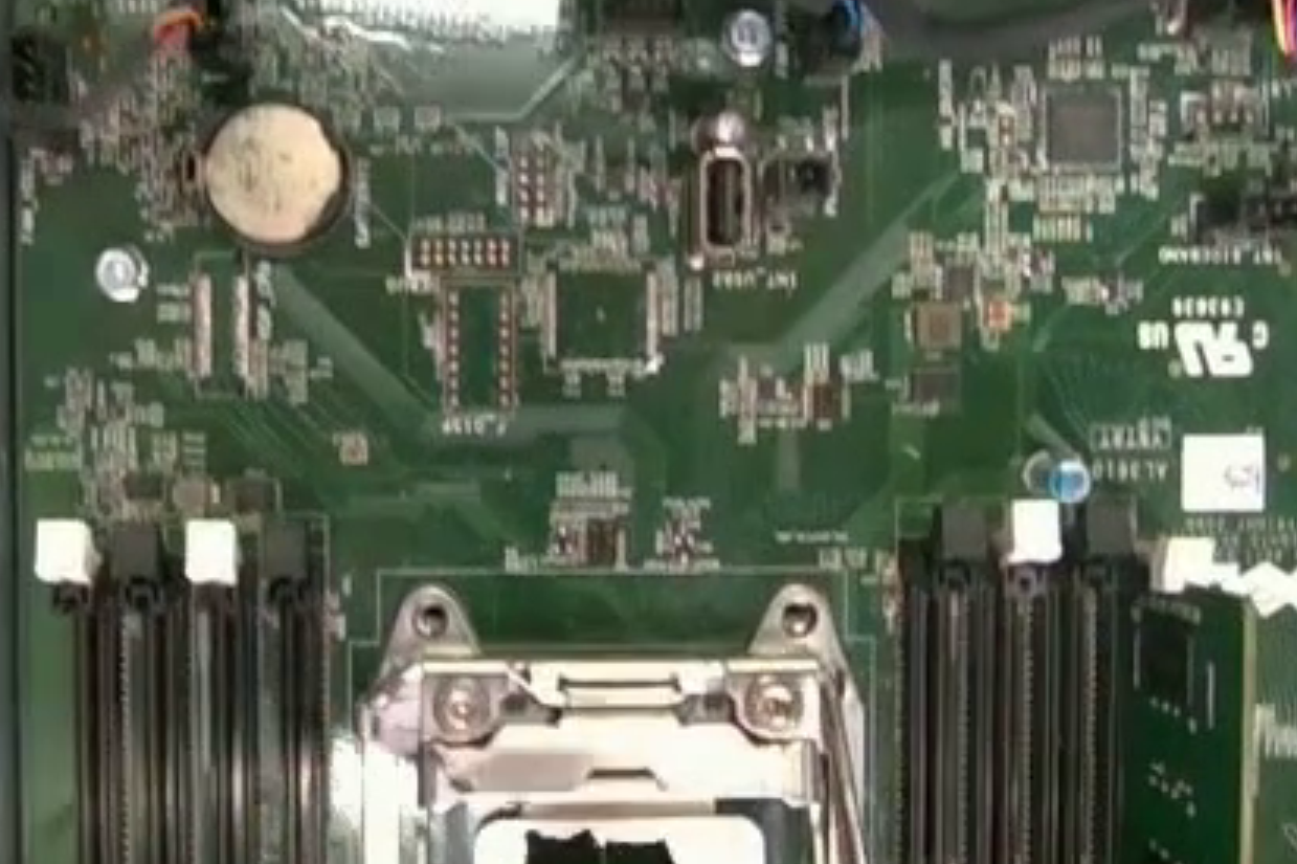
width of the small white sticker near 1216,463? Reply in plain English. It measures about 13 millimetres.
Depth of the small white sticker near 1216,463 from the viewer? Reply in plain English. I'd estimate 192 millimetres.
